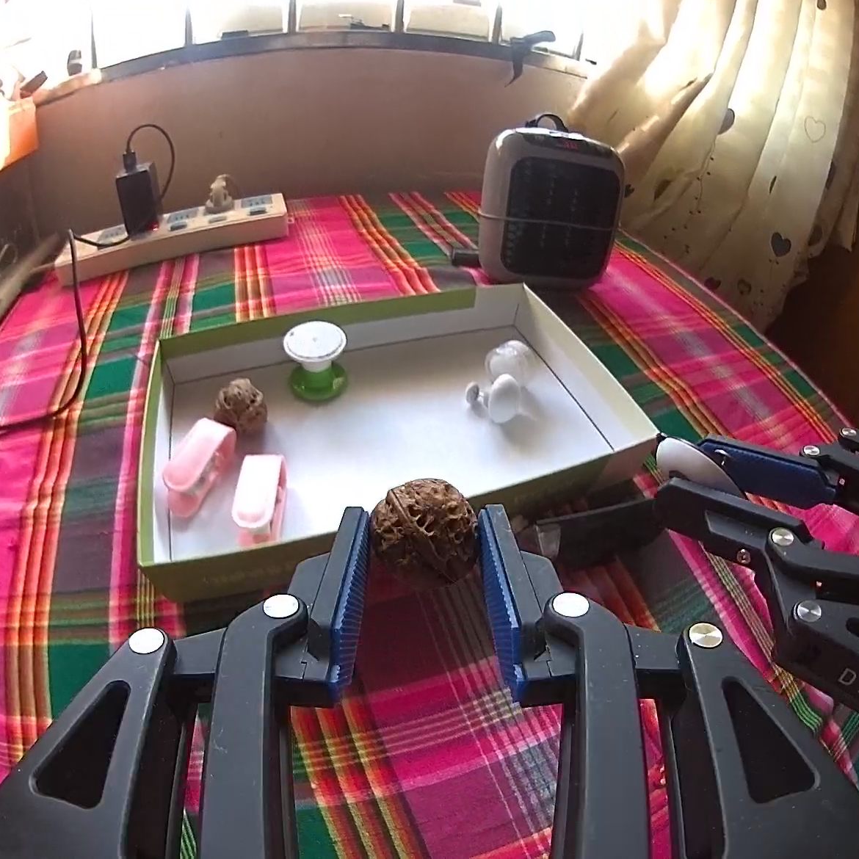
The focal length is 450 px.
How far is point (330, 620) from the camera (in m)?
0.074
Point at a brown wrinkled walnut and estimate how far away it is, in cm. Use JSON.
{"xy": [423, 526], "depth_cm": 10.8}
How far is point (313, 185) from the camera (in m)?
0.550
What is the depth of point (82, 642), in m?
0.134
